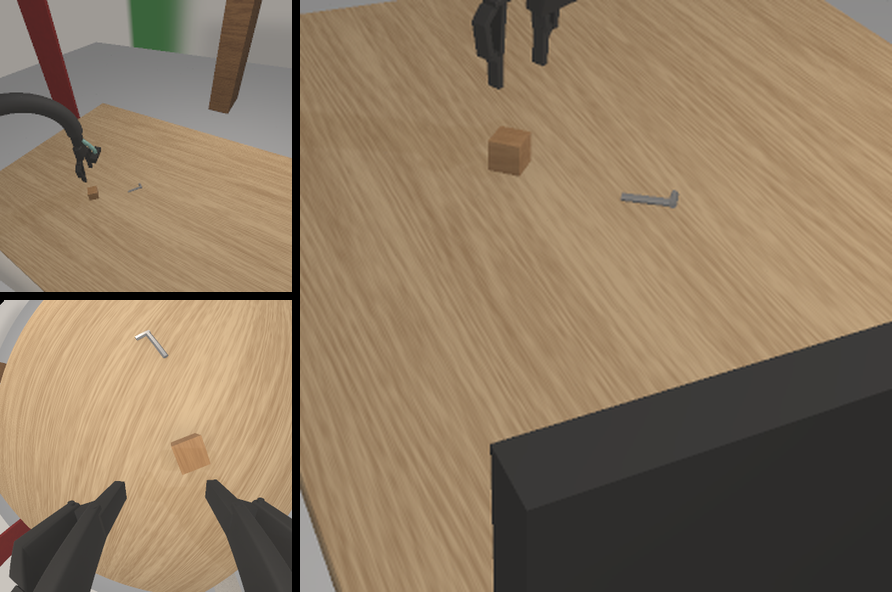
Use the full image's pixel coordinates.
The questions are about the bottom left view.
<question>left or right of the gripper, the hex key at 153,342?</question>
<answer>I'd say left.</answer>
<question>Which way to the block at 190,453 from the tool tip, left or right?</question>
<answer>Easy: right.</answer>
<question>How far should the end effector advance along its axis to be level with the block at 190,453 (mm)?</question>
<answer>Looks like 61mm.</answer>
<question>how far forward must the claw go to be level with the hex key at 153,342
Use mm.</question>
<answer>88mm more.</answer>
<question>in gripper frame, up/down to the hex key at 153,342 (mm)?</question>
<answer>Should be 182mm up.</answer>
